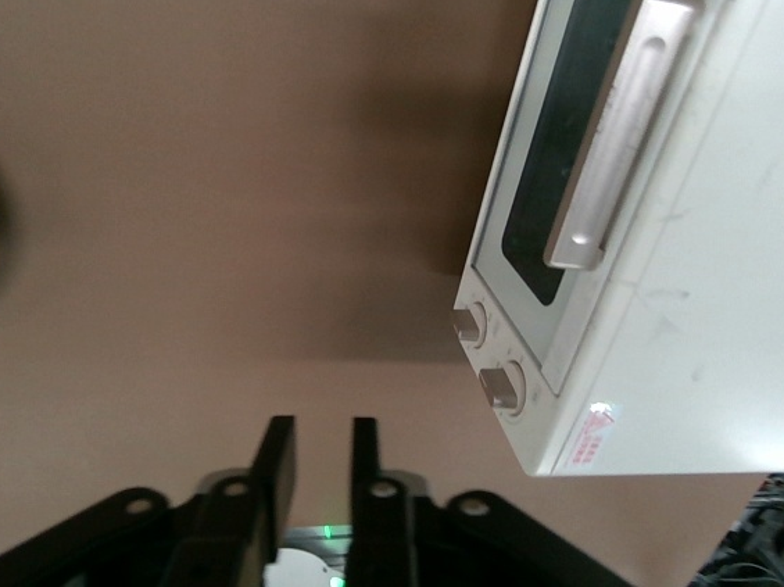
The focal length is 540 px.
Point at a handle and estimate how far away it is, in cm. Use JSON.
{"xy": [619, 129], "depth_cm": 24.8}
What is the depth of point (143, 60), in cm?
37.1
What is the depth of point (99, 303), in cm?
45.3
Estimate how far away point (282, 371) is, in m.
0.520
